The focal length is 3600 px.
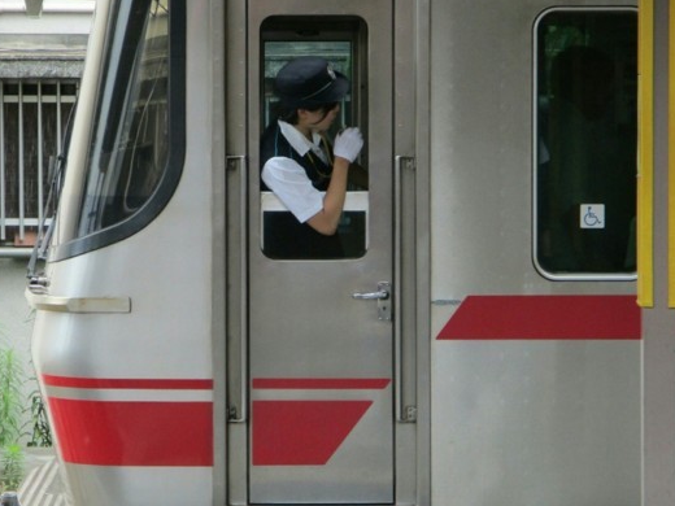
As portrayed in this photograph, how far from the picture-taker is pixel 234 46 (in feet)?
43.0

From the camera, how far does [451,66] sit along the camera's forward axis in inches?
514

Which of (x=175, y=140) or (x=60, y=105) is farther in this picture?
(x=60, y=105)

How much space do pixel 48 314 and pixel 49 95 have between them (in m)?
11.8

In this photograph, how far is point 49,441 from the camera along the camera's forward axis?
24104 millimetres

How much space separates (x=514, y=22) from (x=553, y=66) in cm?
23

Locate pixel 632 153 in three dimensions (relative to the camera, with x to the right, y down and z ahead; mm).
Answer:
(1083, -364, 13234)

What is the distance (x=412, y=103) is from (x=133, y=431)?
5.14ft

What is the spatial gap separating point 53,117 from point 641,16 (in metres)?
14.5

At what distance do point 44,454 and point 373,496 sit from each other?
33.9 feet

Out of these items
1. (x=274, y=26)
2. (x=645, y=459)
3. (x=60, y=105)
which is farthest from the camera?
(x=60, y=105)

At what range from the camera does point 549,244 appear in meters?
13.2

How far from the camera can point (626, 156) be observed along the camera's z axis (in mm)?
13242

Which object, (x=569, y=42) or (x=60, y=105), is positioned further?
(x=60, y=105)

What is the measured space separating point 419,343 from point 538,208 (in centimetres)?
66

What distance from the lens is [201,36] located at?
42.8 feet

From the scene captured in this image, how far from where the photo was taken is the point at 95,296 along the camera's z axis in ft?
42.9

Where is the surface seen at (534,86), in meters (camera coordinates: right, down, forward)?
(0.72, -0.61, 13.12)

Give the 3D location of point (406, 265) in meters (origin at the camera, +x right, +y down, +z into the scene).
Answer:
(0.25, 0.05, 13.15)

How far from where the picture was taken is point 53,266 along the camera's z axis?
534 inches

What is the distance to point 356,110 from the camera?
13248 millimetres

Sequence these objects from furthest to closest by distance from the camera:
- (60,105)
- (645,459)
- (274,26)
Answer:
(60,105) → (274,26) → (645,459)
